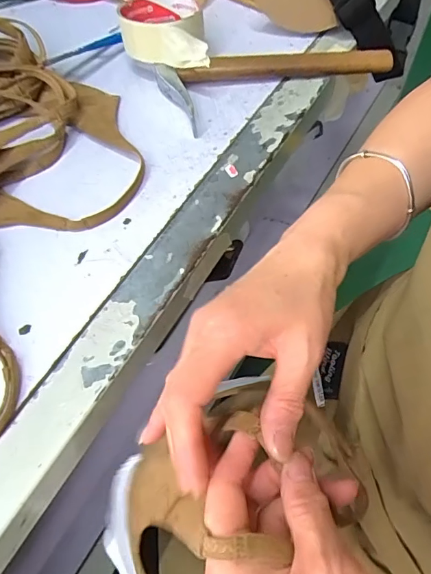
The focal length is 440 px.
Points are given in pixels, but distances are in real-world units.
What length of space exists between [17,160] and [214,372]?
0.940 feet

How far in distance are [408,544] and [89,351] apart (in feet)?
0.850

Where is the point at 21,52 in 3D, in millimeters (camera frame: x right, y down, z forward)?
(-186, -227, 457)

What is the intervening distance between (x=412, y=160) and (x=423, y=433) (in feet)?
0.582

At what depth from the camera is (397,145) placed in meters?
0.289

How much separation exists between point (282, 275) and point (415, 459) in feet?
0.433

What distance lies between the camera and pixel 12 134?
15.23 inches

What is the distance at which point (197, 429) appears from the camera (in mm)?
196

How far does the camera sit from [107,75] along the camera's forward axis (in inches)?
18.16

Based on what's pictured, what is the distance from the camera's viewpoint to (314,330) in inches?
8.61

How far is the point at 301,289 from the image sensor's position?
22.5 cm

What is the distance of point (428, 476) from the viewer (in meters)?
0.227

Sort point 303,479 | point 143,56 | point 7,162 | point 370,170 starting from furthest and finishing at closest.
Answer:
point 143,56
point 7,162
point 370,170
point 303,479

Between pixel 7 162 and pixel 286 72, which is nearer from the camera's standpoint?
pixel 7 162

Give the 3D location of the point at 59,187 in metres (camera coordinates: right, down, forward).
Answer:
(-0.129, -0.082, 0.386)

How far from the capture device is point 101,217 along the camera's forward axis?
1.202ft

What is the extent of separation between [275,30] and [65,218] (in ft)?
1.065

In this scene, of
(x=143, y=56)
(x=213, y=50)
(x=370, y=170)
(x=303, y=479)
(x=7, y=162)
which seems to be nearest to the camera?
(x=303, y=479)

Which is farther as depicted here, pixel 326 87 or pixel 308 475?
pixel 326 87

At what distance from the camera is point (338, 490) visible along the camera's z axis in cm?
20.7

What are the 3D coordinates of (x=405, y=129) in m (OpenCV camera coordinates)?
(0.132, -0.108, 0.296)

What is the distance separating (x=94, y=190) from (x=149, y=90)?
0.141m

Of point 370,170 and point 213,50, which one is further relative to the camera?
point 213,50
